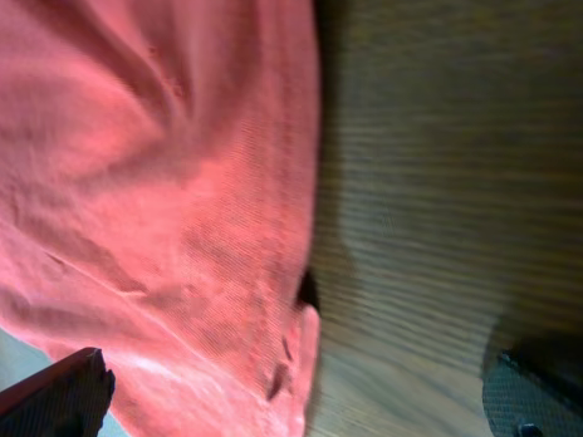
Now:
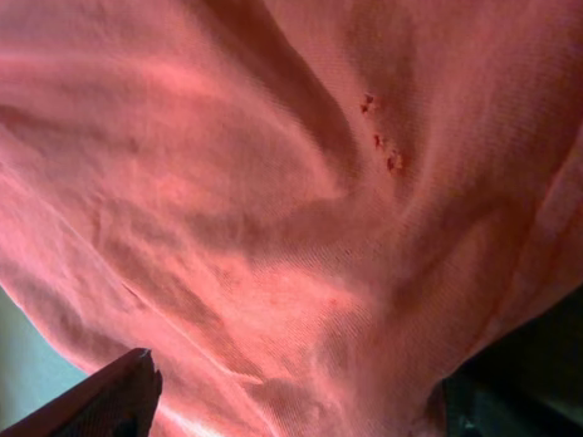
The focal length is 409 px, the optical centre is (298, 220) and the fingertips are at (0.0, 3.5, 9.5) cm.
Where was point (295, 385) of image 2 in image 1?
[168, 283]
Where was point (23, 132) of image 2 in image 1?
out of view
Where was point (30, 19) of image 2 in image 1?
out of view
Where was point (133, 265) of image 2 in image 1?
[46, 231]
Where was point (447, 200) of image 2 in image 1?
[211, 108]
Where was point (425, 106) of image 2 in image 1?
[186, 46]
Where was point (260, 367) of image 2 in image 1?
[142, 282]
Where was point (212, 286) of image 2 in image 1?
[99, 228]
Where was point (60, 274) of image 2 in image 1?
[5, 267]
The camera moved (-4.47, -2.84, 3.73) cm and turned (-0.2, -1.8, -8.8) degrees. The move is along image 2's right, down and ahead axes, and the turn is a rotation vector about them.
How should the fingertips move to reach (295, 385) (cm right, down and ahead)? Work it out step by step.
Match in image 1: (168, 283)
Lens distortion: small
Without the rotation = (168, 283) rotated by (0.2, 1.8, 8.8) degrees = (174, 262)
Shift in y = 262 - 385 = -123 px
Pixels from centre = 262 - 220 = 42 px
Depth = (focal length * move down - pixels from centre * move ahead) / shift = (409 * (-2.84) - 42 * 3.73) / (-123) = (-1161.56 - 156.66) / (-123) = -1318.22 / (-123) = 10.7 cm
Right of the camera = (x - centre x) * depth / focal length = (295 - 298) * 10.7 / 409 = -0.1 cm
Down from the camera = (y - centre y) * depth / focal length = (385 - 220) * 10.7 / 409 = 4.3 cm
Offset = (right, down, depth) - fingertips = (-0.1, 4.3, 10.7) - (0.0, 3.5, 9.5) = (-0.1, 0.8, 1.2) cm
Is that point where the fingertips would close? maybe
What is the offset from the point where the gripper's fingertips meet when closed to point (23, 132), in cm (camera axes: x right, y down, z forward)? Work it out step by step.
Match in image 1: out of view, so can't triangulate
Depth by eye ~ 21.3 cm
Right of the camera ~ -14.5 cm
Down from the camera ~ -4.7 cm
Offset = (right, down, depth) - fingertips = (-14.5, -4.7, 21.3) - (0.0, 3.5, 9.5) = (-14.5, -8.2, 11.8) cm
Is that point where the fingertips would close? no
